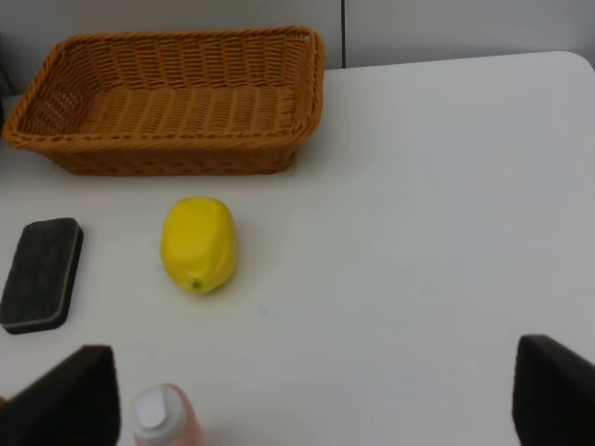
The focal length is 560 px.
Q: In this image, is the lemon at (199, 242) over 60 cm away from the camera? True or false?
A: false
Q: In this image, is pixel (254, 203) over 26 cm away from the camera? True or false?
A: true
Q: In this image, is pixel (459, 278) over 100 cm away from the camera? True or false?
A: false
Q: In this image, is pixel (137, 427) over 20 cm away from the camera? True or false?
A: true
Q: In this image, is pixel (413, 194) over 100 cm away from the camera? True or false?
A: false
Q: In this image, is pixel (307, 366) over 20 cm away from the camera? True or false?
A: true
